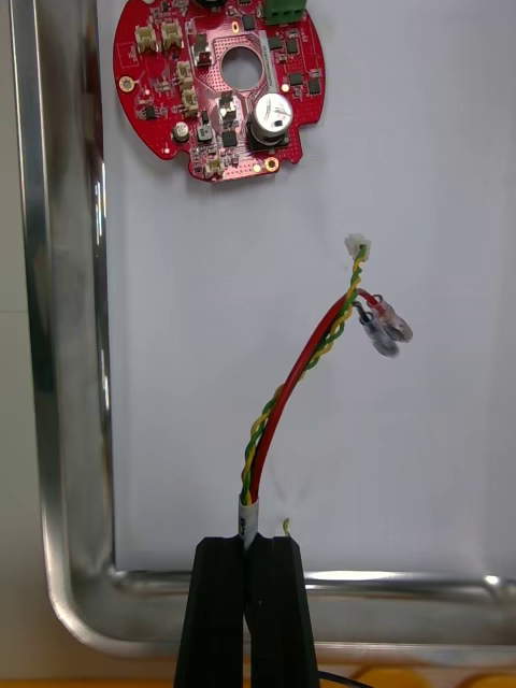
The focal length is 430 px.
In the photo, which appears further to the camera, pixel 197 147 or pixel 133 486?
pixel 133 486

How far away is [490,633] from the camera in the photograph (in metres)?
0.202

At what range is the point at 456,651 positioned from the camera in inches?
7.75

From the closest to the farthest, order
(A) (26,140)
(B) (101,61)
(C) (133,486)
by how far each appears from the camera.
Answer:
1. (A) (26,140)
2. (B) (101,61)
3. (C) (133,486)

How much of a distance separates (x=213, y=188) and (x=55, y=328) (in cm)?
9.3

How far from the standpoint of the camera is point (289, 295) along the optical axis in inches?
7.93

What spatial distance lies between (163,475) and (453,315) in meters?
0.163

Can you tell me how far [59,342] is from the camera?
179 mm

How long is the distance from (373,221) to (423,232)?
0.024 m

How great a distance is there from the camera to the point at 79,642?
233 millimetres

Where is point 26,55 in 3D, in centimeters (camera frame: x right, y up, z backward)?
(-8.5, 11.0, -16.0)

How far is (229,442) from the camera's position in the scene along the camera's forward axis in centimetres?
21.3

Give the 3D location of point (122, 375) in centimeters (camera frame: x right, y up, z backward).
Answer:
(-6.2, -1.6, -20.9)

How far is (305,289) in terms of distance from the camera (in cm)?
20.1

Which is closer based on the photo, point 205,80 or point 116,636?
point 205,80

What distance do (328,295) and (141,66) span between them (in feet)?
0.416

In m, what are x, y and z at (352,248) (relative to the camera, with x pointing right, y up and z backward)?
(0.048, 0.044, -0.197)

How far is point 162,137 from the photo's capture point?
17.9 centimetres

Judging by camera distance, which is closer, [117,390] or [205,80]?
[205,80]

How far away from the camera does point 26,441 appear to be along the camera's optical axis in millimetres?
216

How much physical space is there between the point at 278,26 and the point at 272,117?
0.158ft

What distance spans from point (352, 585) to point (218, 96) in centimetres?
24.5

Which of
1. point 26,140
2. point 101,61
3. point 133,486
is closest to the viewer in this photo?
point 26,140
